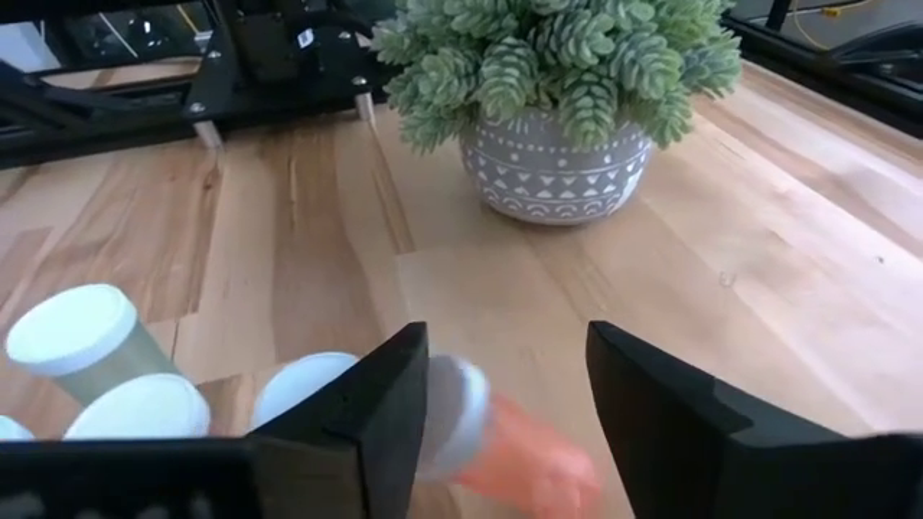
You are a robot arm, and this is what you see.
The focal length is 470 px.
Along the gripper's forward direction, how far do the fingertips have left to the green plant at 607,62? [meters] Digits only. 0.073
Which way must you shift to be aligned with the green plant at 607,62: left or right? right
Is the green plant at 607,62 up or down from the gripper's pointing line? up
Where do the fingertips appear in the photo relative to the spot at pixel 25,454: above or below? Above.
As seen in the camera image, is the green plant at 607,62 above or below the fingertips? Above.
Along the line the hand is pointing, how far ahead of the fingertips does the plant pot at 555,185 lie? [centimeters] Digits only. 10.3
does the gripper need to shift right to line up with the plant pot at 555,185 Yes.
